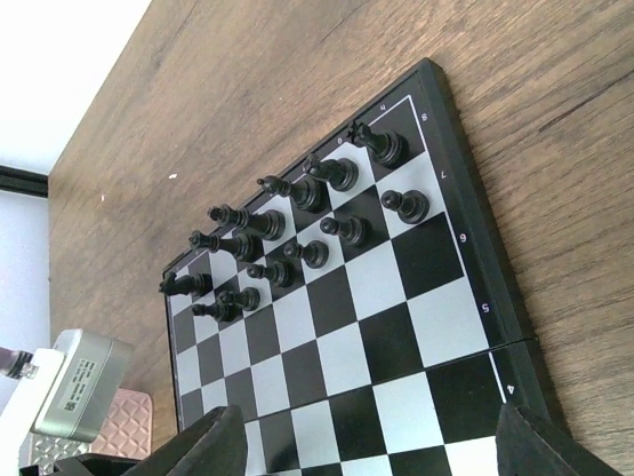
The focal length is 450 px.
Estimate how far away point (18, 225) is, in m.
0.720
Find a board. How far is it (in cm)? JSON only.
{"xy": [371, 372], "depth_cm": 21.8}
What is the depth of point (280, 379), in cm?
26.3
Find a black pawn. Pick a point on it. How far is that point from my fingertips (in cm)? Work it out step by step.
Where the fingertips would meet: at (370, 435), depth ≈ 9.5 cm
Black pawn: at (412, 205), depth ≈ 20.1 cm
Ahead = object depth - fingertip depth = 20.1 - 9.5 = 10.6 cm
Right of the fingertips ≈ 2.1 cm
Down from the fingertips ≈ -6.5 cm
Distance = sqrt(ahead^2 + right^2 + down^2) = sqrt(10.6^2 + 2.1^2 + (-6.5)^2) = 12.6 cm
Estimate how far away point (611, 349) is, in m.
0.165
